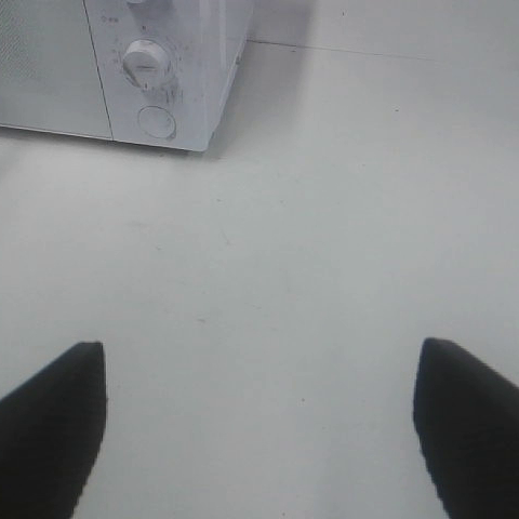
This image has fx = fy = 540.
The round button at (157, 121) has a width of four centimetres.
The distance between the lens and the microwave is forty-five centimetres.
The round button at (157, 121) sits fifty centimetres from the camera.
